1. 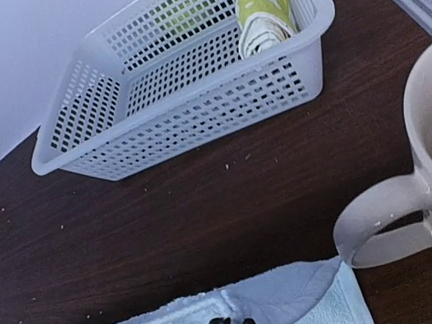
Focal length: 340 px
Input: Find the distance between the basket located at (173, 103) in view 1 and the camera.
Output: Around 255 mm
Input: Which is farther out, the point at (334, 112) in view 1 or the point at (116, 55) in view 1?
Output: The point at (116, 55) in view 1
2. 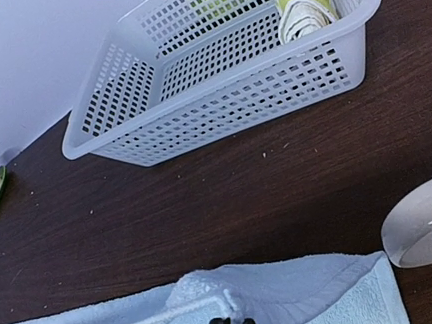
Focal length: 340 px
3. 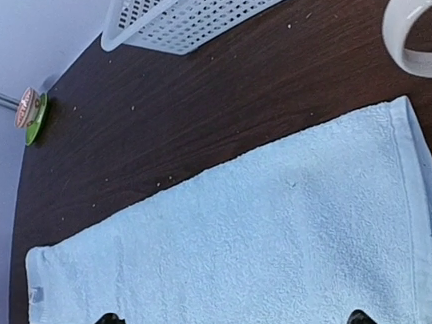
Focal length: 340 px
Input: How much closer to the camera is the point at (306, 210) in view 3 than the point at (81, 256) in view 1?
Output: 132 mm
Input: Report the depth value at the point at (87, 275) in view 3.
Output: Around 450 mm
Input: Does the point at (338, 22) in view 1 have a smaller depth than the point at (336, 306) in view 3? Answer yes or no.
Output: No
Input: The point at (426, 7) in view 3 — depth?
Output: Around 108 mm
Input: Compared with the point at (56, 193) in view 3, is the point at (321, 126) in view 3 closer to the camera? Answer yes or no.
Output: Yes
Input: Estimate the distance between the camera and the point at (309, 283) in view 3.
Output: Around 239 mm
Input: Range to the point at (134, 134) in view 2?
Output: Around 319 mm
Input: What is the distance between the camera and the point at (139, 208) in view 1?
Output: Around 375 mm
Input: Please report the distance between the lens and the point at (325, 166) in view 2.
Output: Around 279 mm
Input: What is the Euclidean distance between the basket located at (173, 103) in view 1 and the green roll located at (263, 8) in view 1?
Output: Around 150 mm
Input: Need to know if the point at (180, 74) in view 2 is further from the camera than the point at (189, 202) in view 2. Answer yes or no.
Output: Yes
